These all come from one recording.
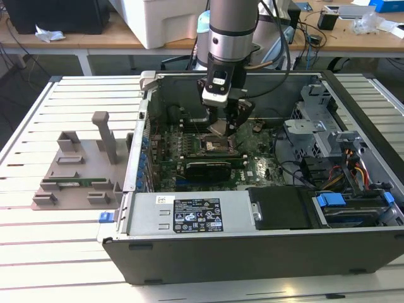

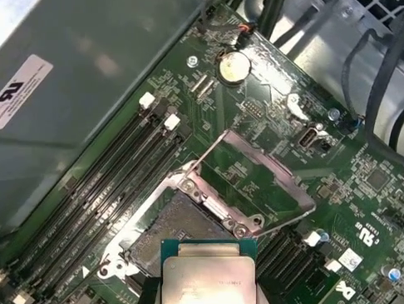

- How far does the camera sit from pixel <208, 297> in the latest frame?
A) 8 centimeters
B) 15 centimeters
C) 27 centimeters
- B
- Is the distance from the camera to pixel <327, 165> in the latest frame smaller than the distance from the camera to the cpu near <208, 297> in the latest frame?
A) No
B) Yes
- A
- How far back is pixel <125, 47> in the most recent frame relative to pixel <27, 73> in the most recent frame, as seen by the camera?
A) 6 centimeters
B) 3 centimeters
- A
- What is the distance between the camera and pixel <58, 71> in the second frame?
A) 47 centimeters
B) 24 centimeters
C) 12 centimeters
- C
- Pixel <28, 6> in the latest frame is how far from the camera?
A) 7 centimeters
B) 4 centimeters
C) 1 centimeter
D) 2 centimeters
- A
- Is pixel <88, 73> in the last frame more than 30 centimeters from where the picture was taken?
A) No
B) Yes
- A
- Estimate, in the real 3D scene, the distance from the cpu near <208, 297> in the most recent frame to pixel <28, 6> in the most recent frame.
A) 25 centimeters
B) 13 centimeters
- B
